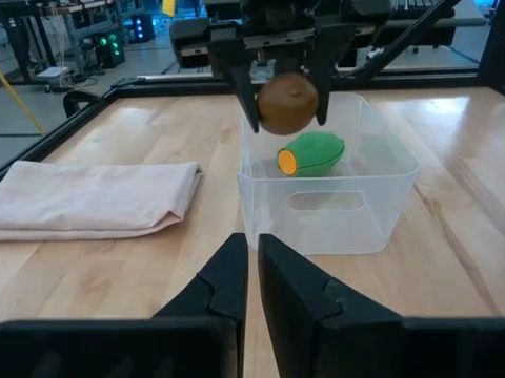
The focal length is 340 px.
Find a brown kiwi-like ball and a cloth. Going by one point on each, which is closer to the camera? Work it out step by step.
Brown kiwi-like ball: pixel (288, 95), depth ≈ 26.6 cm
Cloth: pixel (55, 201), depth ≈ 36.7 cm
Comparison: 26.6 < 36.7
Answer: brown kiwi-like ball
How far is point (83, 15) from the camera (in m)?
3.78
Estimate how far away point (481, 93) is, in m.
0.58
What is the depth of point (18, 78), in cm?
386.5
